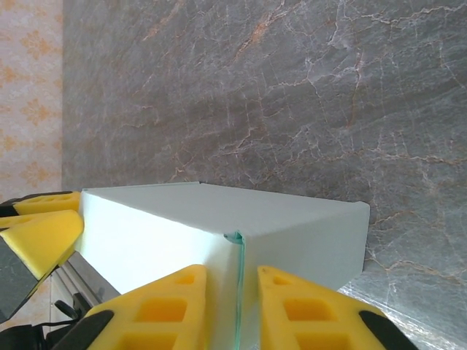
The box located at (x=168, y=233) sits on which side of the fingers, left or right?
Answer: left
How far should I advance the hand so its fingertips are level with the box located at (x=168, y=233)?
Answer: 21 mm
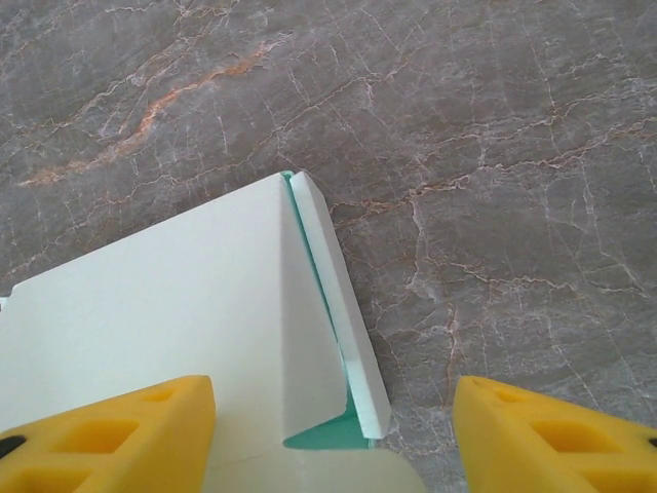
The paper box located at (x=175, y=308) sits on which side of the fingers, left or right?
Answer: left
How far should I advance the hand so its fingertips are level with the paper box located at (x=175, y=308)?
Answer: 54 mm
